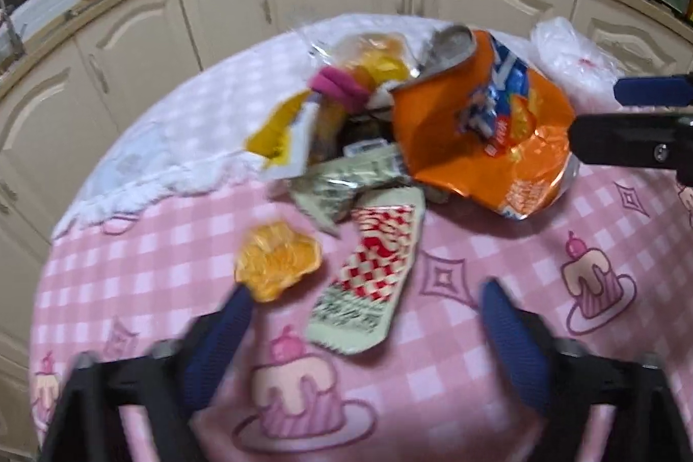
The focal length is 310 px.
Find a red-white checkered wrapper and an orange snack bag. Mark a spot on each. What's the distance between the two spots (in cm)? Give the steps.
Red-white checkered wrapper: at (369, 281), depth ≈ 12.0 cm
Orange snack bag: at (481, 124), depth ≈ 14.6 cm
Gap in the image plane ≈ 8.9 cm
Depth gap = 14.6 - 12.0 = 2.6 cm
Straight-line distance = sqrt(gap in the image plane^2 + depth gap^2) = sqrt(8.9^2 + 2.6^2) = 9.3 cm
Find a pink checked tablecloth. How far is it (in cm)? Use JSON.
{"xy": [466, 368], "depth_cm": 10.6}
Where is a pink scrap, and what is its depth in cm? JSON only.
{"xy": [339, 88], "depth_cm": 13.8}
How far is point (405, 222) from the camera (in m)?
0.14
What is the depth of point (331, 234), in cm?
14.6
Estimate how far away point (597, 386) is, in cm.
4.9
